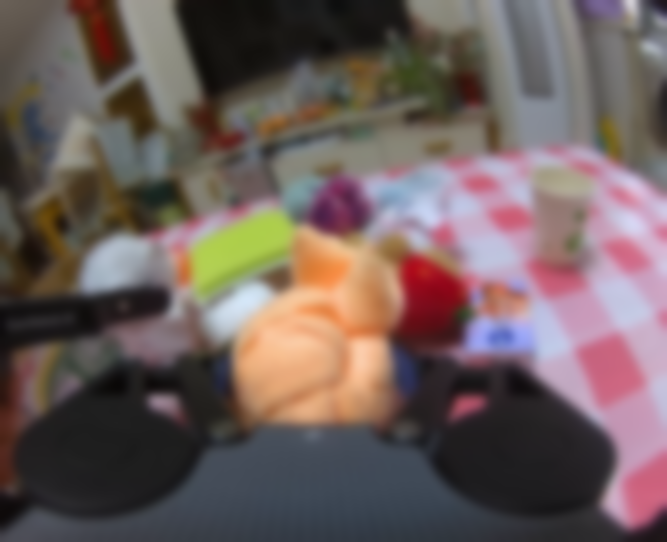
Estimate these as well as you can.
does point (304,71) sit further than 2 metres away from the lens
Nope.
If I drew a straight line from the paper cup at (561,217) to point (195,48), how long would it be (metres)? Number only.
1.87
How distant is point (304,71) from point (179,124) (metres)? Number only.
0.87
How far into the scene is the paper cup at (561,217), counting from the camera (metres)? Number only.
0.19
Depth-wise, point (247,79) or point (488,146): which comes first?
point (488,146)
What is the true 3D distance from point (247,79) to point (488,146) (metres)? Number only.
1.29
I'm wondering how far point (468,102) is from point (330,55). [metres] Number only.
0.74
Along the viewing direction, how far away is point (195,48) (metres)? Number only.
1.33
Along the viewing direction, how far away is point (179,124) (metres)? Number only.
1.66
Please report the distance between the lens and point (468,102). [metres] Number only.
1.29
